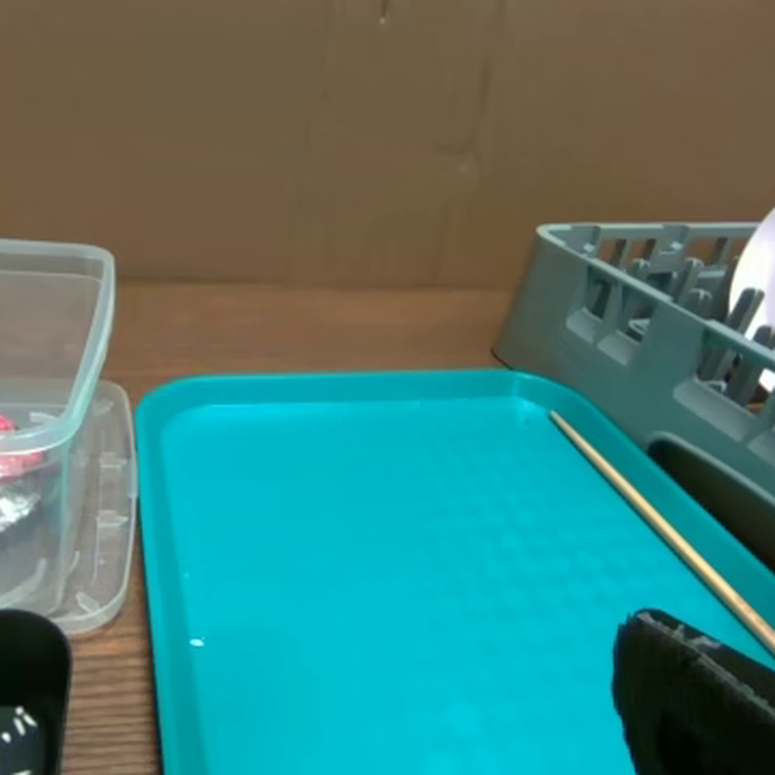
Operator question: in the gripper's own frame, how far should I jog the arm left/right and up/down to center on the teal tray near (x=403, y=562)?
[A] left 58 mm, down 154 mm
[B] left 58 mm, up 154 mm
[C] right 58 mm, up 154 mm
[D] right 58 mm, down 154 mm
D
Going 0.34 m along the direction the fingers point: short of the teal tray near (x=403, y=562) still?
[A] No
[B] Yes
A
